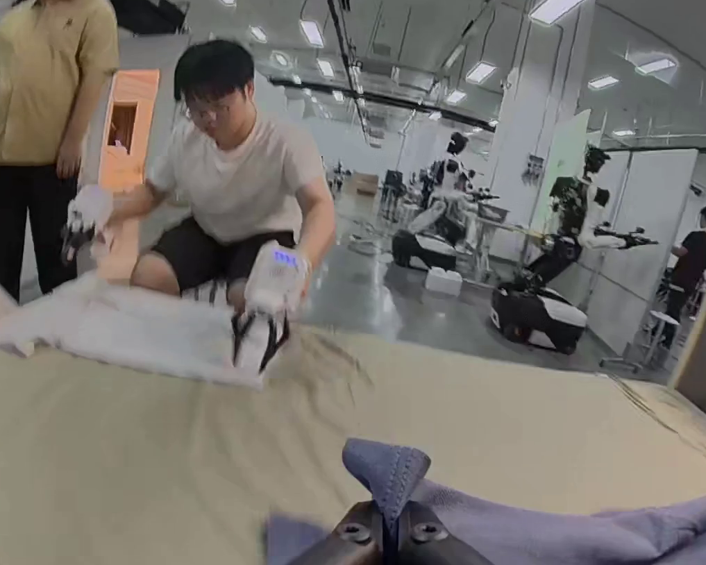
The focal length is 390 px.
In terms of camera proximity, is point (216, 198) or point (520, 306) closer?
point (216, 198)

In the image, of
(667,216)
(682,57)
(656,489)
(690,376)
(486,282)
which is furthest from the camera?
(682,57)

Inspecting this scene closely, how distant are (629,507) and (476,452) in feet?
0.986

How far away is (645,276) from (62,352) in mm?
3302

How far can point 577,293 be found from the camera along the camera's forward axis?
3509 millimetres

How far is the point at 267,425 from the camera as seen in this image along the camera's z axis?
0.577m

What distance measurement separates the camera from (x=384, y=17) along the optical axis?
615.2 cm

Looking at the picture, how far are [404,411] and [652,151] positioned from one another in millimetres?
3346

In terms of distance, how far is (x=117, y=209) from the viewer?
41.04 inches

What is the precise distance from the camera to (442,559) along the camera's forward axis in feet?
0.221

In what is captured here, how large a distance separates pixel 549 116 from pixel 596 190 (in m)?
3.756

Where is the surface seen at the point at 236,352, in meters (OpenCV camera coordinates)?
(-0.223, 0.128, 0.719)

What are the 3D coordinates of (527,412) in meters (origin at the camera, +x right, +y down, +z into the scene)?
(0.373, 0.274, 0.754)

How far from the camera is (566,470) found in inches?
22.48

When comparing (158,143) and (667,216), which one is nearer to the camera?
(667,216)

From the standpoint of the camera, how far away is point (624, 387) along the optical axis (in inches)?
37.82

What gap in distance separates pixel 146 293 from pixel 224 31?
7.239 meters

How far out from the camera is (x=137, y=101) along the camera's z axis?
5.824 meters

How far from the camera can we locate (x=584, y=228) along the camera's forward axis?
7.748 feet

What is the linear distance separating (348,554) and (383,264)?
4.027 metres

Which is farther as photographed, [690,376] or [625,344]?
[625,344]

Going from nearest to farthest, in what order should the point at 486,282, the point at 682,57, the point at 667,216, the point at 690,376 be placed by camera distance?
the point at 690,376 → the point at 667,216 → the point at 486,282 → the point at 682,57

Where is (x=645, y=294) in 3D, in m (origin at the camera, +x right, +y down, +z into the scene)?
(2.161, 0.026, 2.394)
